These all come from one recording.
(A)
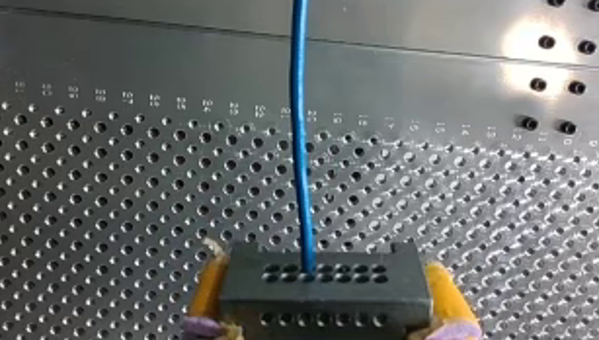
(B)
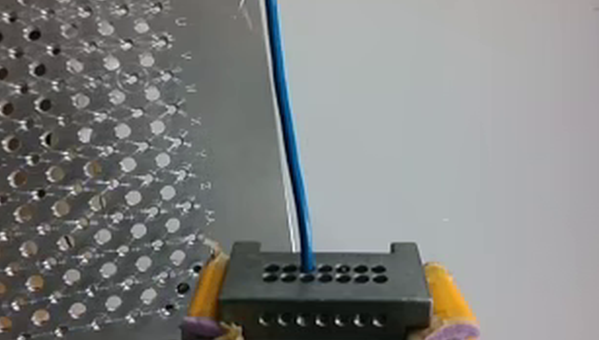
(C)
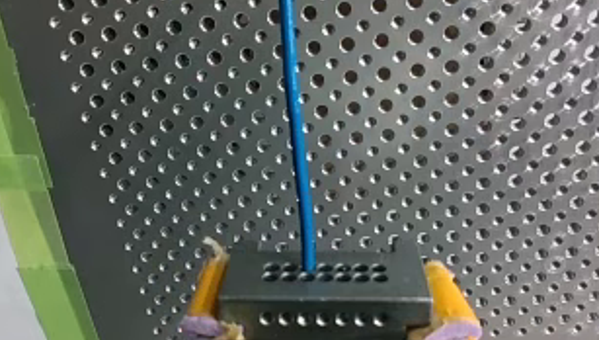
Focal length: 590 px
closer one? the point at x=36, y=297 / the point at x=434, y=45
Pretty sure it's the point at x=434, y=45.
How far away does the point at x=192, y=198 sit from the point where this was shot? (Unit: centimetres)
Maybe 40cm.
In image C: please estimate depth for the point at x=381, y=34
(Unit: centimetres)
That's 35cm.
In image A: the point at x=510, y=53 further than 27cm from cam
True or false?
True
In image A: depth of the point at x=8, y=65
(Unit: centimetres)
Approximately 45cm.
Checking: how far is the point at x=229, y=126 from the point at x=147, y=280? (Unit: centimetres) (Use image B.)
Close to 11cm.
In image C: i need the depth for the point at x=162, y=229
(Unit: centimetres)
Maybe 42cm.
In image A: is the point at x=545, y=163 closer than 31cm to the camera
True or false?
False
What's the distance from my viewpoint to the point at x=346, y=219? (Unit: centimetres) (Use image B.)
Looks like 42cm.
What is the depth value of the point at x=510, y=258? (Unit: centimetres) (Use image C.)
Somewhere near 41cm.
